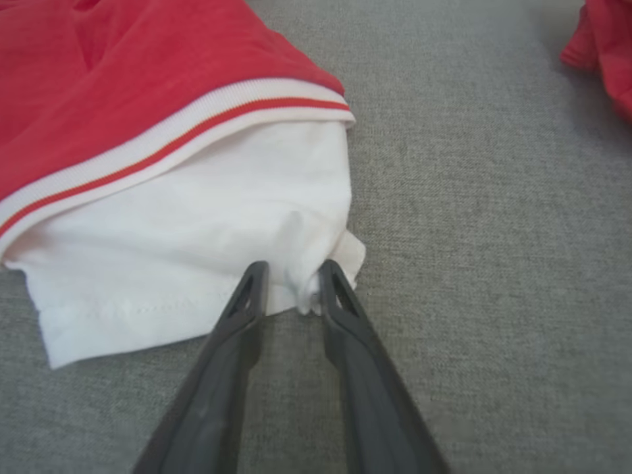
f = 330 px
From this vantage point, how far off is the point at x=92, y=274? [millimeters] Looking through the camera, the point at x=92, y=274 is about 107 millimeters away.
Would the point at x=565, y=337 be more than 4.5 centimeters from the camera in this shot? Yep
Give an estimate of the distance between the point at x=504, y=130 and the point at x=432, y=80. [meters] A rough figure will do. Measured in 3D, the distance from the point at x=504, y=130 to the point at x=432, y=80 is 0.04 meters.
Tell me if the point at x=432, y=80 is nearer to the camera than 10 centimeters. Nope
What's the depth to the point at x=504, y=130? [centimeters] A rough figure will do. The range from the camera to the point at x=504, y=130 is 14 centimeters.
